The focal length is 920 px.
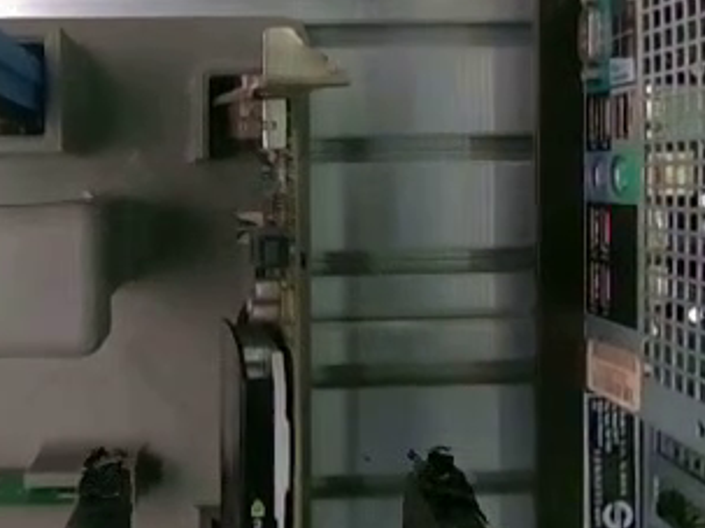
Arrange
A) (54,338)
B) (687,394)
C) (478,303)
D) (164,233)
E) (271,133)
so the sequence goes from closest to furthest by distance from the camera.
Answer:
(54,338) → (271,133) → (687,394) → (164,233) → (478,303)

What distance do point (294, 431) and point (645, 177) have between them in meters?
0.124

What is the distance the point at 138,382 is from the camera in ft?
1.024

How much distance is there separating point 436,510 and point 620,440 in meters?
0.207

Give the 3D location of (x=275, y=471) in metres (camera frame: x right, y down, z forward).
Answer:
(-0.021, 0.054, 0.244)

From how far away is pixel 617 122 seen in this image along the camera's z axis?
0.953 ft

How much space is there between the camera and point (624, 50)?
0.282 meters

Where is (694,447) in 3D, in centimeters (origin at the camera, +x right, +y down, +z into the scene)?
(8.7, 4.7, 25.3)

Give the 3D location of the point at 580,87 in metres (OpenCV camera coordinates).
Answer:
(0.074, -0.059, 0.311)

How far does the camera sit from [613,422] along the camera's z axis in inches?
12.77

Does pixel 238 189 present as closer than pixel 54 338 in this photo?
No

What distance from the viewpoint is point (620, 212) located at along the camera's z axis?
0.291 meters

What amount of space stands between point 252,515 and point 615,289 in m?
0.132

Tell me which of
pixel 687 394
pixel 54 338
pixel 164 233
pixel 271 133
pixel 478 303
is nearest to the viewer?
pixel 54 338

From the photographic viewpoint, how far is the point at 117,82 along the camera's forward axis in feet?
0.989

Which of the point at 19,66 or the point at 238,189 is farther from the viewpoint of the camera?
the point at 238,189

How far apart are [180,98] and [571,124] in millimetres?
130

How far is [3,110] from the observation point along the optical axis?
229 millimetres

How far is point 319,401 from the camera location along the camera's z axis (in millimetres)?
328

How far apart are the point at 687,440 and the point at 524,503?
0.310ft

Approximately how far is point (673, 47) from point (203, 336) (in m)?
0.171

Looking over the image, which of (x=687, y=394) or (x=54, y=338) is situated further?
(x=687, y=394)

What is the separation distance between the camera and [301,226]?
25.2 centimetres
